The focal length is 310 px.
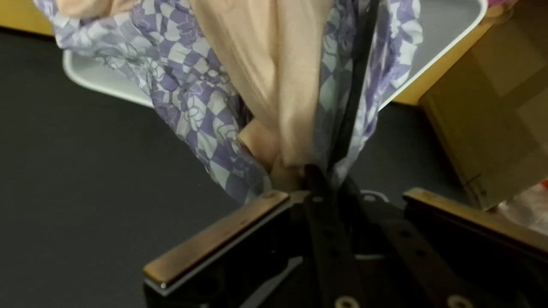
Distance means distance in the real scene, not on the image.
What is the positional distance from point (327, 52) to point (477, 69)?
20.31 inches

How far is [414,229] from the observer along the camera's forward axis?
0.101 m

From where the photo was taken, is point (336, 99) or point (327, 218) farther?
point (336, 99)

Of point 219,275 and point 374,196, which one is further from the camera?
point 374,196

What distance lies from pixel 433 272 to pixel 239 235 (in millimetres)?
57

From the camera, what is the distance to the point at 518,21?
1.558ft

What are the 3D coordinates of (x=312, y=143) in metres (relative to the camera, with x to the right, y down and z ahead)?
(0.019, -0.006, 0.158)

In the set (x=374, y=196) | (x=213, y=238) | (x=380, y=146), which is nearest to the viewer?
(x=213, y=238)

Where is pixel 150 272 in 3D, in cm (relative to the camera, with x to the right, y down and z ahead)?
(-3.4, 3.2, 8.6)

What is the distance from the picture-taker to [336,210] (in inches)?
4.71

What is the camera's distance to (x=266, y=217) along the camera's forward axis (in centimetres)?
11.3

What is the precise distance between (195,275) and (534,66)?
0.560 meters

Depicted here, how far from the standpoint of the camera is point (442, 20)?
1.203 ft

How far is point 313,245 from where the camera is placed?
0.303 ft

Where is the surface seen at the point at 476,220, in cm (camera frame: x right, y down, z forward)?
(6.8, 2.2, 10.6)

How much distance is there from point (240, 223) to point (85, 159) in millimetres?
458

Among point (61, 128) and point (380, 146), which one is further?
point (380, 146)

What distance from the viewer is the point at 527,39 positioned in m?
0.461

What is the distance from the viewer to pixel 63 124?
485 mm

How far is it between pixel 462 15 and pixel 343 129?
0.297m

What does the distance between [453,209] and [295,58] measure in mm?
93

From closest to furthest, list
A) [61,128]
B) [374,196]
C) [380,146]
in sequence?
[374,196] < [61,128] < [380,146]

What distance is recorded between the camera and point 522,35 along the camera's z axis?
1.533 ft
